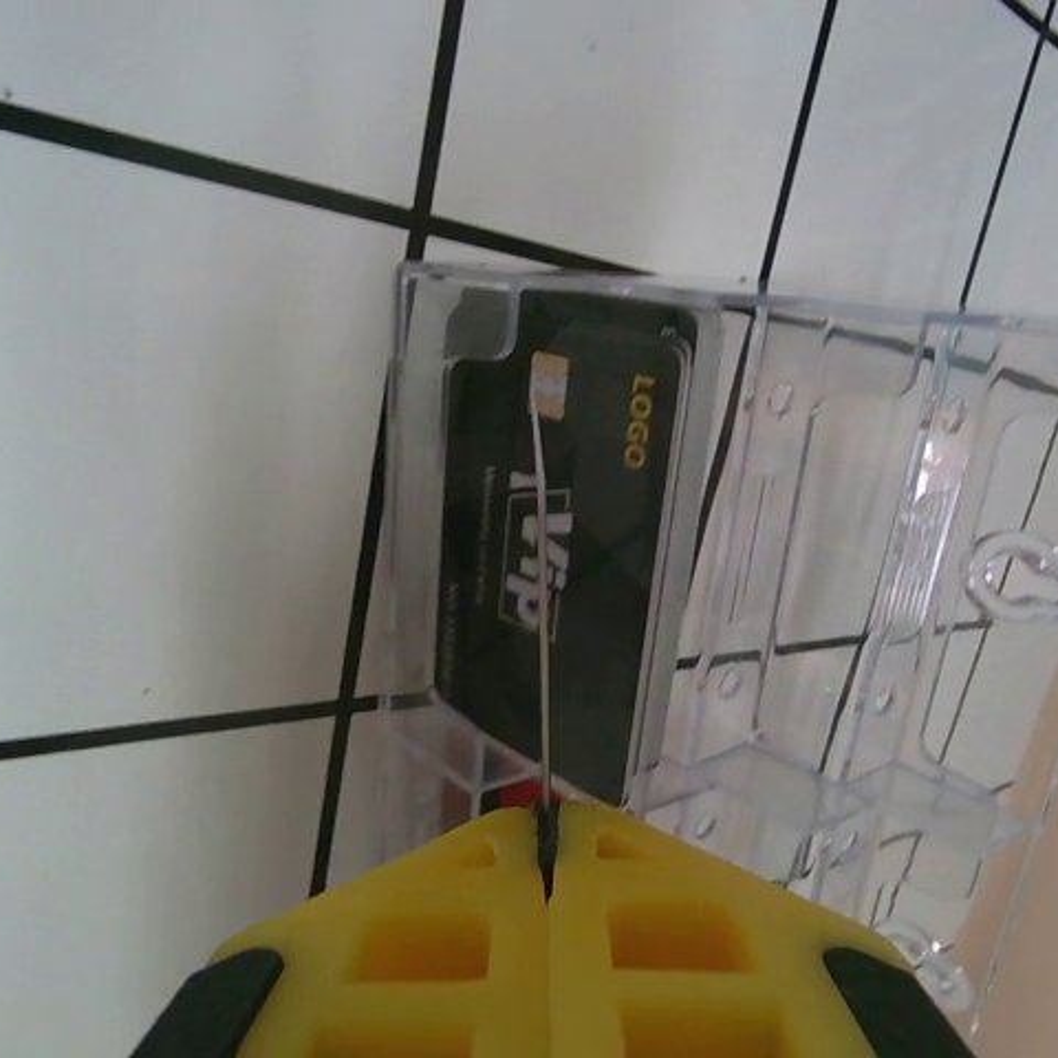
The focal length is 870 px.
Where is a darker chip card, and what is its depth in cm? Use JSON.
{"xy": [605, 362], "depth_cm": 14.2}
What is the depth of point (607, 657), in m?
0.151
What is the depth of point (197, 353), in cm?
14.5
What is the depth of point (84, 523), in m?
0.143
